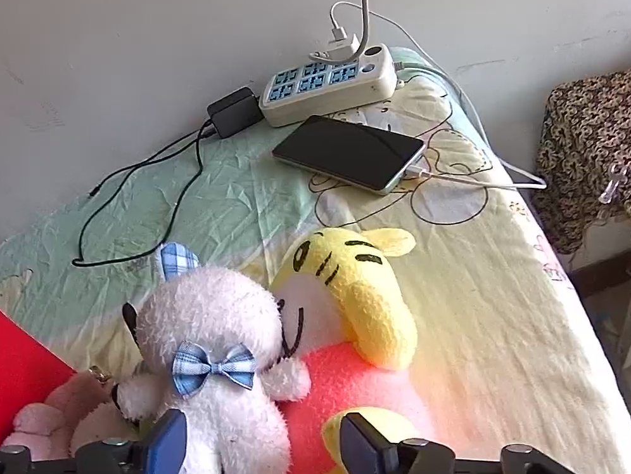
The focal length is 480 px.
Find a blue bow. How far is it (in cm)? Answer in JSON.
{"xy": [191, 366], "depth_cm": 22.3}
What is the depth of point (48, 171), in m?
0.684
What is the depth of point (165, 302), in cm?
24.0
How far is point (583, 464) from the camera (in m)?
0.207
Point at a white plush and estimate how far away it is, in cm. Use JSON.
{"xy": [236, 443], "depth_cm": 21.7}
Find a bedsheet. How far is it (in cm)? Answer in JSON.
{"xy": [510, 363], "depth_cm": 26.5}
